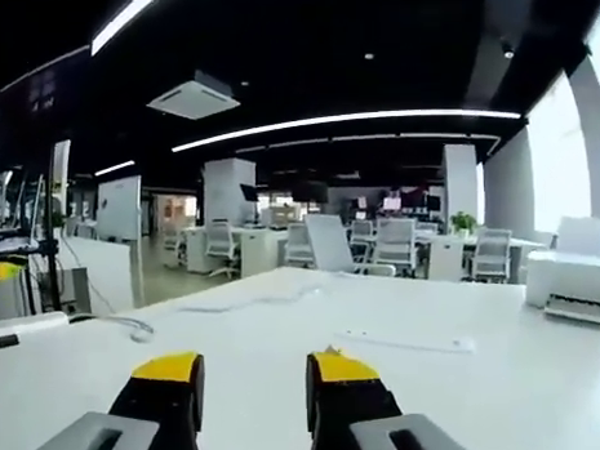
**Question:** What's nearer the camera in this picture, the spot at pixel (90,199) or the white power strip @ (32,322)?
**Answer:** The white power strip @ (32,322) is the nearer one.

**Question:** How far is it from the white power strip @ (32,322) over to the spot at pixel (210,200)?
**Answer:** Just about 15.8 feet.

**Question:** what is distance of the spot at pixel (367,206) to the camera
**Answer:** 17.8 feet, roughly.

**Question:** Depth of the spot at pixel (199,169) minus depth of the spot at pixel (262,249)?
**Answer:** Close to 3.9 feet.

**Question:** Would you say the spot at pixel (210,200) is behind the spot at pixel (333,110), depth-wise, from the camera's view?
**Answer:** Yes.

**Question:** Please verify whether the lens is less than 18 feet from the spot at pixel (354,106).
**Answer:** Yes.

